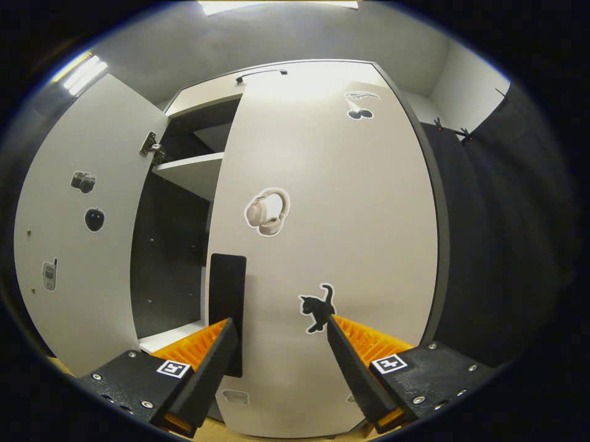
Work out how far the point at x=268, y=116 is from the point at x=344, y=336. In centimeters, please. 31.0
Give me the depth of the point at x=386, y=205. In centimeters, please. 19.5
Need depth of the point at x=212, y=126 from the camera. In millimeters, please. 415
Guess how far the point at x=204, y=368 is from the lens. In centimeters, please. 6.6
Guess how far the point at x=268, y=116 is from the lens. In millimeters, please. 252
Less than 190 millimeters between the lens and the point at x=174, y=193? no
